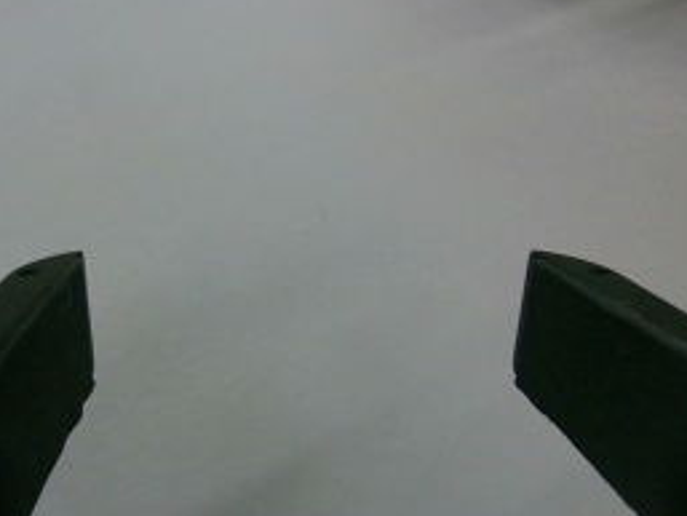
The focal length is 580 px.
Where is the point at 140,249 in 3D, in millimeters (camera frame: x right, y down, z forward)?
(-69, -3, 189)

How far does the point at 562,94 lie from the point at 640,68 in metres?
0.05

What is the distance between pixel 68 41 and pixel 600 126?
0.24 metres

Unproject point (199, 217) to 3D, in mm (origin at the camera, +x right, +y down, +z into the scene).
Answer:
(-51, -14, 200)

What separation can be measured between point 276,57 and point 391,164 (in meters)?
0.09

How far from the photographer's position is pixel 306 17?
29.7 cm

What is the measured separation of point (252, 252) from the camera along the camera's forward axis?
0.19 metres

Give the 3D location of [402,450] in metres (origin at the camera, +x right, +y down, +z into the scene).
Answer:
(0.015, 0.050, 0.156)

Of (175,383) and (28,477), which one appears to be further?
(175,383)

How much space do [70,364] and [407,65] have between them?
0.755 feet

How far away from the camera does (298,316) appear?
0.18m

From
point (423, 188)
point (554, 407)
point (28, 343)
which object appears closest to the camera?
point (28, 343)

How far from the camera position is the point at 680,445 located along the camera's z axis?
0.08 m

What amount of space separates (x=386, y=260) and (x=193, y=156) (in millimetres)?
86

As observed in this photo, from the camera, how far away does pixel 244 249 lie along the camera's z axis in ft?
0.64

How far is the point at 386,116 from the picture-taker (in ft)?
0.81

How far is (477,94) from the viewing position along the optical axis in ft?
0.86

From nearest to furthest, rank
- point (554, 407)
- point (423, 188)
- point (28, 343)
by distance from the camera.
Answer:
1. point (28, 343)
2. point (554, 407)
3. point (423, 188)

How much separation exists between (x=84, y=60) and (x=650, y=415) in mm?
265

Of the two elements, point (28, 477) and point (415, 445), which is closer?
point (28, 477)

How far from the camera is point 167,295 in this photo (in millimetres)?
178

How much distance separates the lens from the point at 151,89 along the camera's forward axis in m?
0.25

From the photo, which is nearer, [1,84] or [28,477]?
[28,477]
